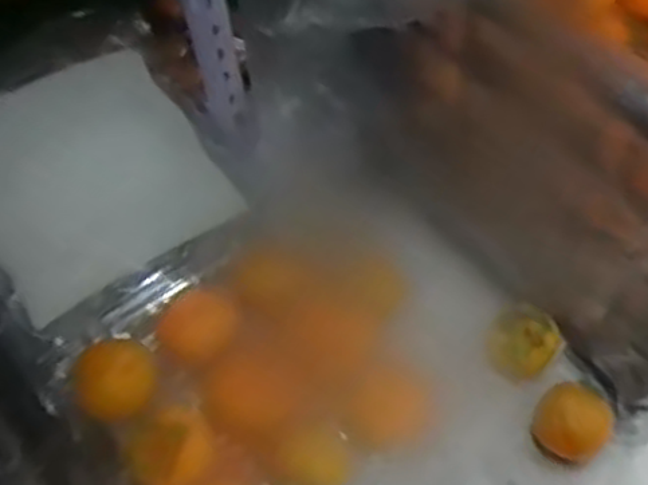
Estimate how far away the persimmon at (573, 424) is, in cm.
67.0
